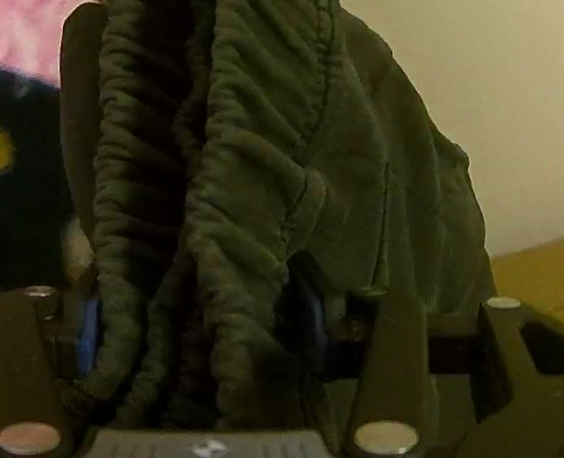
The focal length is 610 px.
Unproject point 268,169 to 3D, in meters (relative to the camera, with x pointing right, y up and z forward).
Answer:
(-0.003, 0.012, 0.117)

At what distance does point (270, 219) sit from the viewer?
11.8cm

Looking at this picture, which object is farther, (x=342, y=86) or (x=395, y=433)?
(x=342, y=86)

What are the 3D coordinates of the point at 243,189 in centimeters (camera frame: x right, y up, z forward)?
(-0.7, 0.7, 11.5)

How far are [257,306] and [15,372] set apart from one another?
1.84 inches

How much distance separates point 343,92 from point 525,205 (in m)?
1.185

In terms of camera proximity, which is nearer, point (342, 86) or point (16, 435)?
point (16, 435)

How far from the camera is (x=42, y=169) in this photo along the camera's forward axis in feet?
0.831

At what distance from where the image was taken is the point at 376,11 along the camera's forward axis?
115.7 centimetres

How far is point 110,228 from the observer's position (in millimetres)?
122

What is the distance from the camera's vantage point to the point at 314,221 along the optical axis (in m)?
0.126

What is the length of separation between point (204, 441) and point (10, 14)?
0.356 meters

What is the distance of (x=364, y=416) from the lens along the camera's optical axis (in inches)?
2.76

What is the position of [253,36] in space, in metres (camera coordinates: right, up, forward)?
(-0.005, 0.039, 0.118)

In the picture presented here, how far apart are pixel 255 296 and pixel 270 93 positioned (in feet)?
0.137

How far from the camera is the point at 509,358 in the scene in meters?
0.081

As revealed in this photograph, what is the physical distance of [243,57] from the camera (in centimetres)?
11.9

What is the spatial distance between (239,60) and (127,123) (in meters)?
0.029

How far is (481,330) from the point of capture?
94 mm

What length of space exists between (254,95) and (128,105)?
0.095 feet
